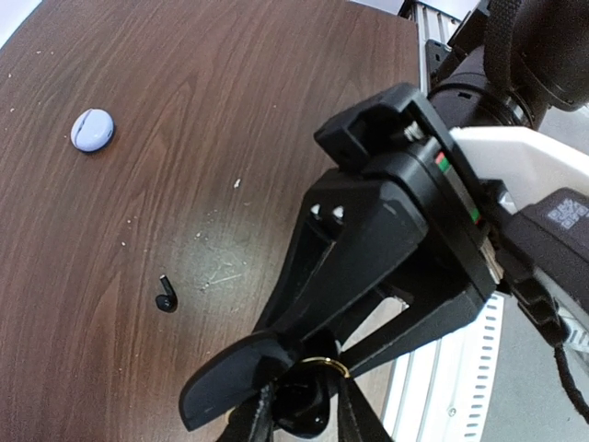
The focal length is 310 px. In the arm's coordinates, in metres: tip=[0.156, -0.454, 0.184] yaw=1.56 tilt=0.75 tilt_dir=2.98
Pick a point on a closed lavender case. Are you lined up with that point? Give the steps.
Closed lavender case: pixel (92, 128)
Going straight down, the gripper lands at: (279, 351)
Error right in the picture ≈ -0.208 m
Error up in the picture ≈ 0.205 m
Picture right, in the arm's axes = (cos(yaw), sin(yaw)) = (cos(1.56), sin(1.56)) = (0.011, 1.000)
Picture up, in the arm's axes = (-sin(yaw), cos(yaw)) = (-1.000, 0.011)
Move = error right · picture right + error up · picture up = -0.208 · (0.011, 1.000) + 0.205 · (-1.000, 0.011) = (-0.207, -0.206) m
Goal = tip + move = (0.156, -0.454) + (-0.207, -0.206) = (-0.051, -0.660) m
Length of the move = √((-0.207)² + (-0.206)²) = 0.292 m
Lined up (within 0.02 m)? 0.292 ≥ 0.02, so no
